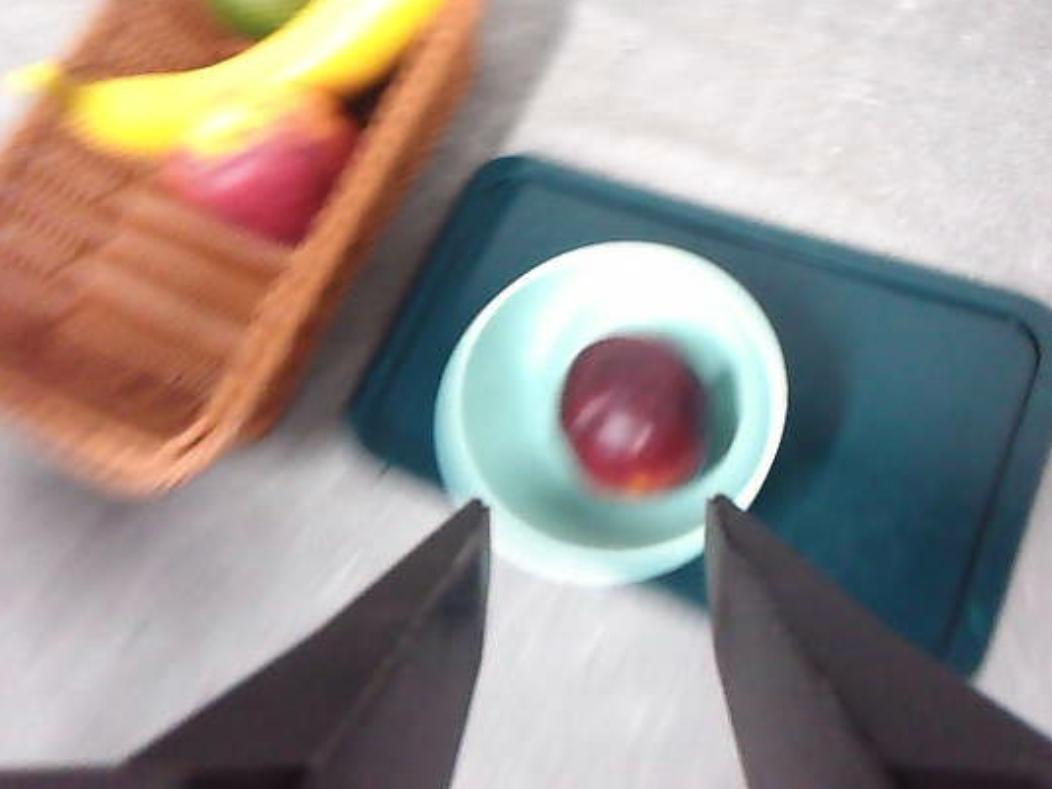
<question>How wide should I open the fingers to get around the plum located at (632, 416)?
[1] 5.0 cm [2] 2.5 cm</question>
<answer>[1]</answer>
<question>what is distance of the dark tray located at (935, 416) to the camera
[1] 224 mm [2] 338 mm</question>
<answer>[2]</answer>
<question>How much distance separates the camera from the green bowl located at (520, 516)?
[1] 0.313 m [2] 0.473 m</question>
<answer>[1]</answer>
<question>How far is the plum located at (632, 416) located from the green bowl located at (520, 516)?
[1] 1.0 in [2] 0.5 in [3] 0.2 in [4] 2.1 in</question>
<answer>[4]</answer>
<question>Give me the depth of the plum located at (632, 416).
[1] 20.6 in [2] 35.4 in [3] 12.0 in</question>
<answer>[3]</answer>
